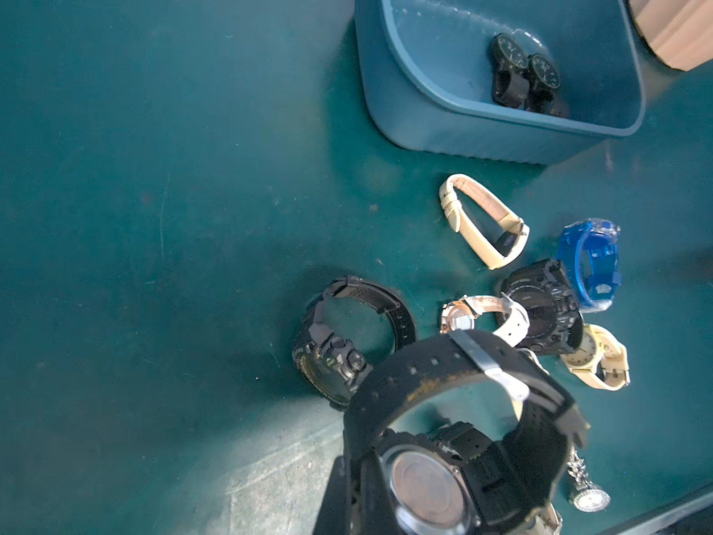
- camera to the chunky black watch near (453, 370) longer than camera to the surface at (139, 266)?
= no
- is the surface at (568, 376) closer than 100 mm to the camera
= no
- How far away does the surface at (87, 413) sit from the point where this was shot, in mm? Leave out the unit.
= 149
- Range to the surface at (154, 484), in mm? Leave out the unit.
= 153
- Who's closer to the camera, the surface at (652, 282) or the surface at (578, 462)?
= surface at (578, 462)
